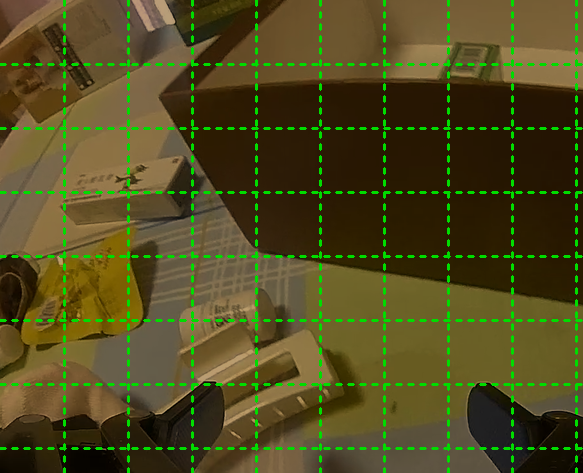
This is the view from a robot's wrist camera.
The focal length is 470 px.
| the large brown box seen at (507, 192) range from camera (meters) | 0.17 |
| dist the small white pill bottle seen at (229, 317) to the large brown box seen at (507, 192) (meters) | 0.15 |
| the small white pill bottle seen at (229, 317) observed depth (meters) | 0.24 |
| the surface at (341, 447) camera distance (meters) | 0.20 |
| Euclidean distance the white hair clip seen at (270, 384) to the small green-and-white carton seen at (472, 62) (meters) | 0.21 |
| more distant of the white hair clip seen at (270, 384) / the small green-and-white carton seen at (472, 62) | small green-and-white carton |
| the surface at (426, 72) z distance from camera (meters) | 0.36 |
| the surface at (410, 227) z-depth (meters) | 0.21 |
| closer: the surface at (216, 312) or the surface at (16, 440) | surface at (16, 440) |
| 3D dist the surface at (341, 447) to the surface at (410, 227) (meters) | 0.10 |
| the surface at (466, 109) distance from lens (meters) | 0.15 |
